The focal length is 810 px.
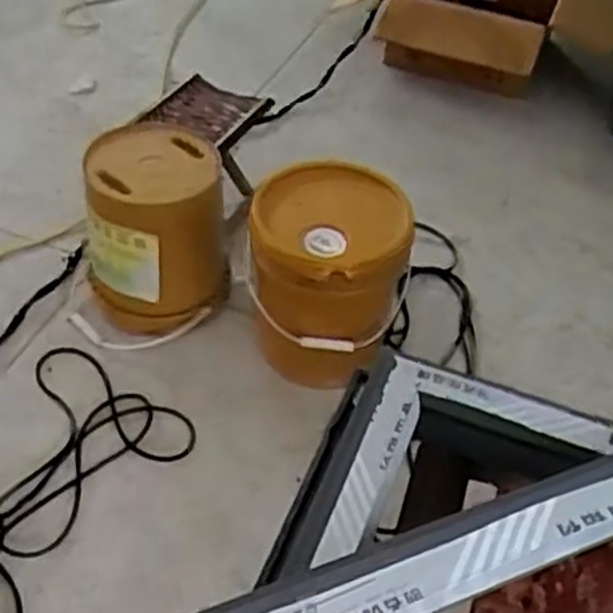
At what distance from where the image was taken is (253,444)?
5.328 feet

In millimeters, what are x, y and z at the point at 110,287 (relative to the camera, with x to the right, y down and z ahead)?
(-412, -38, 1713)

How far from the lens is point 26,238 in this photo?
1960mm

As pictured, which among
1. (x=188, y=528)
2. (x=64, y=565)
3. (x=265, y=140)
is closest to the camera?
(x=64, y=565)

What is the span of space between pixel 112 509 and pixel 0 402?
0.313m

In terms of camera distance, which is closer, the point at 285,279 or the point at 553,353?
the point at 285,279

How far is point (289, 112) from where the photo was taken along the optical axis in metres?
2.365

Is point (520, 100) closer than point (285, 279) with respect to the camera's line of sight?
No

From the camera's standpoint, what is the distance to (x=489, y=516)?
1.546ft

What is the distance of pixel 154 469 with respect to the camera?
5.127 ft

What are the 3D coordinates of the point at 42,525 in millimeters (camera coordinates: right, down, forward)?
(-472, 391, 1430)

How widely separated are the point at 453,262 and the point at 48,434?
1021mm

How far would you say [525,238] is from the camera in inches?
82.04

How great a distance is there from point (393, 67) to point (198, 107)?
31.83 inches

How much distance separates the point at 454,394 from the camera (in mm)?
645

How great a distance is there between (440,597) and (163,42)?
2.333m

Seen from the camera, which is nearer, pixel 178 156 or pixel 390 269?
pixel 390 269

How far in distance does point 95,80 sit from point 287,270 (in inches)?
50.81

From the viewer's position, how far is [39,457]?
4.970 feet

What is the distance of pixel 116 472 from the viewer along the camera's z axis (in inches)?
60.79

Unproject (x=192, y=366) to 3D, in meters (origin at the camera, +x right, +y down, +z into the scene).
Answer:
(-0.239, 0.127, 1.703)

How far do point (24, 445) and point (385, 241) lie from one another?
778 millimetres

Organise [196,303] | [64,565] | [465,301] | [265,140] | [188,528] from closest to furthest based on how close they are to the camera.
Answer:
[64,565], [188,528], [196,303], [465,301], [265,140]
